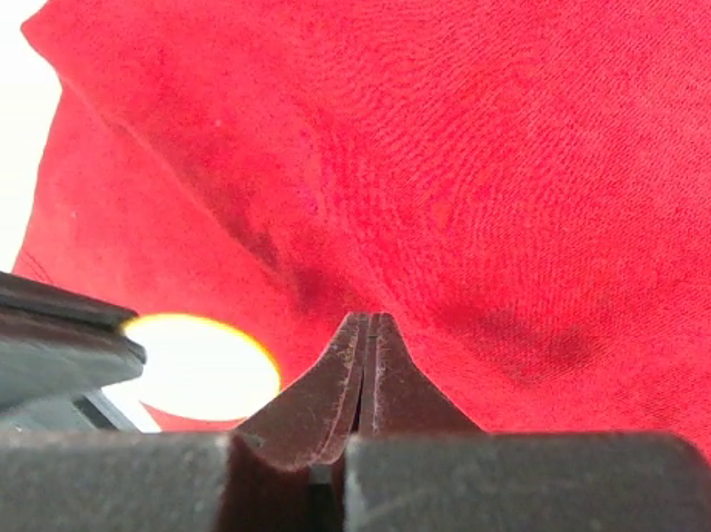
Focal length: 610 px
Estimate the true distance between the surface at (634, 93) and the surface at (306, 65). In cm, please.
8.2
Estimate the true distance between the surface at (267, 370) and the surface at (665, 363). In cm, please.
9.7
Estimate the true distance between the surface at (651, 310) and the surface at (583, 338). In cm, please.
1.8
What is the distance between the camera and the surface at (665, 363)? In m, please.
0.138
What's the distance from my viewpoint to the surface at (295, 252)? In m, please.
0.187
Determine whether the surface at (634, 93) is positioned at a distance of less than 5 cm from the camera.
no
